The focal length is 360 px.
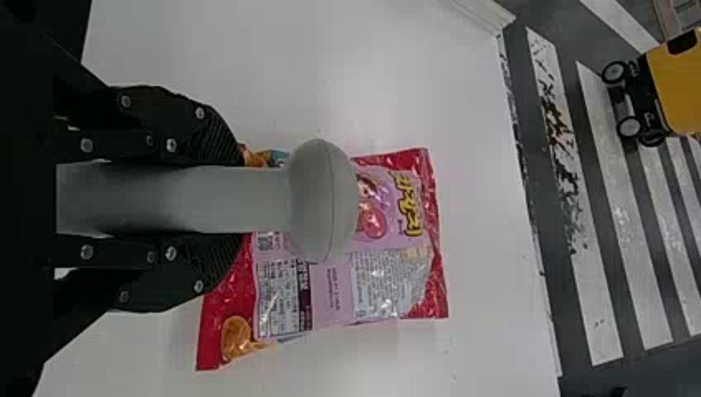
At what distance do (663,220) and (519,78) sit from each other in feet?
7.112

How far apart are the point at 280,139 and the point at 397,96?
19.1 cm

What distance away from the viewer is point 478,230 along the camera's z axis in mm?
502

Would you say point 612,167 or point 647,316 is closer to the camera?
point 647,316

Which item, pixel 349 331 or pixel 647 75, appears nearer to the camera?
pixel 349 331

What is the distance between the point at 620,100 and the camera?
337.4 centimetres

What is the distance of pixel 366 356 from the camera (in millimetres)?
354

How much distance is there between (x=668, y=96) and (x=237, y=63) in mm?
3723

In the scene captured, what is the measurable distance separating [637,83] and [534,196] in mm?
1962

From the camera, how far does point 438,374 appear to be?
400mm

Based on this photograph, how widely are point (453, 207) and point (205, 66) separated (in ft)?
1.116

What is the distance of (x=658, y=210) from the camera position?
3195 millimetres

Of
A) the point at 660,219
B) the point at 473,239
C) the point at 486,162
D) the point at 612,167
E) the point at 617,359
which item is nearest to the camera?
the point at 473,239

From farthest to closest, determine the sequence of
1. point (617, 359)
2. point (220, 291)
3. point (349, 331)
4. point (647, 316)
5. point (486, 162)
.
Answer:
point (647, 316) > point (617, 359) > point (486, 162) > point (349, 331) > point (220, 291)

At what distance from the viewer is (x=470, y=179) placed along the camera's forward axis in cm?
52.2

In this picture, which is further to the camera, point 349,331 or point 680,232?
point 680,232

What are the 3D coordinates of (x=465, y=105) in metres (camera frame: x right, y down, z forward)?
(0.171, -0.144, 0.562)

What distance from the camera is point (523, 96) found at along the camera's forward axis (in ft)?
7.494

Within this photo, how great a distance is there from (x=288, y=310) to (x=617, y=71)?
12.777ft

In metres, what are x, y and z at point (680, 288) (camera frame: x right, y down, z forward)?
(2.734, 0.774, 3.007)

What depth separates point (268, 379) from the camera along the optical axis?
298mm

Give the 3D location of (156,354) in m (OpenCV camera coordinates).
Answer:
(-0.144, 0.114, 0.257)

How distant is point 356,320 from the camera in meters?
0.289
